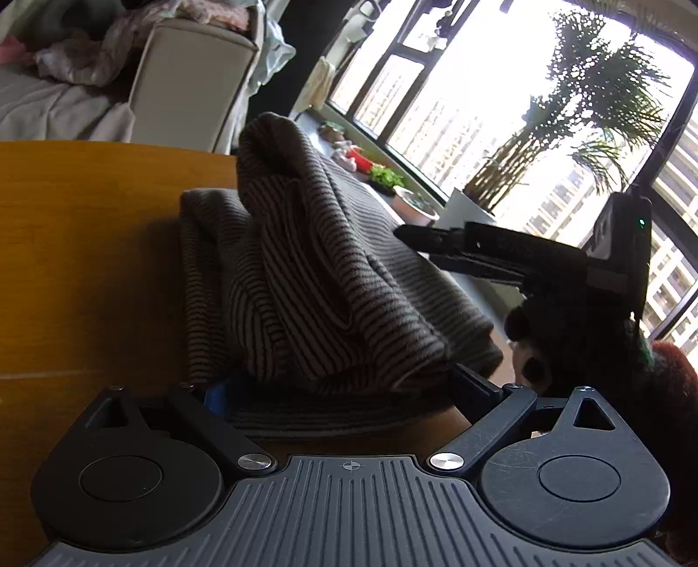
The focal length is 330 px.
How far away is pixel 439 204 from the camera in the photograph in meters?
2.234

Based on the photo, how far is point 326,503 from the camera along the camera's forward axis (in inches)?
1.95

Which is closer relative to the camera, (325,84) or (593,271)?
(593,271)

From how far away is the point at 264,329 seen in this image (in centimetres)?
12.7

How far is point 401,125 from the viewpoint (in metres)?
2.663

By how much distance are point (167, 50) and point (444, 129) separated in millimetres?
2340

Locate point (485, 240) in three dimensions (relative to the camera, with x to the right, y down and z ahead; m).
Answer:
(0.079, -0.028, 0.179)

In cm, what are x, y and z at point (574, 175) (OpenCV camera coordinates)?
(132.1, -66.6, 150.8)

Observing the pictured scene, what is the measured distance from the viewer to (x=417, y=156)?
256.2cm

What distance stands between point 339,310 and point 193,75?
25.79 inches

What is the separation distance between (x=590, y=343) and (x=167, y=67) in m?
0.761

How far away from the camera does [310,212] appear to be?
0.450 ft

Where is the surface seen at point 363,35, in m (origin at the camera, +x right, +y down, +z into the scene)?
(0.069, -1.314, 1.328)

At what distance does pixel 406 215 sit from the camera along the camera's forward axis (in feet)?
6.813

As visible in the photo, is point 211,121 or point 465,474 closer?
point 465,474

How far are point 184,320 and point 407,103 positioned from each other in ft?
9.731

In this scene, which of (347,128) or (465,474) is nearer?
(465,474)

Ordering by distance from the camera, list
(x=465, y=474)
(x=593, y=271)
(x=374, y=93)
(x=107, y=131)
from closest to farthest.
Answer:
(x=465, y=474) < (x=593, y=271) < (x=107, y=131) < (x=374, y=93)

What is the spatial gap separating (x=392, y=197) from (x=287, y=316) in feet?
7.544

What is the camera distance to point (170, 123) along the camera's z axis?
55.4 cm

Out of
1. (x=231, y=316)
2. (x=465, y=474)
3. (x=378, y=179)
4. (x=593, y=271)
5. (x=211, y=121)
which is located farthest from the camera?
(x=378, y=179)

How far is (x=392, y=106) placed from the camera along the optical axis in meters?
2.727

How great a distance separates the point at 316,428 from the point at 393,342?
5.4 cm
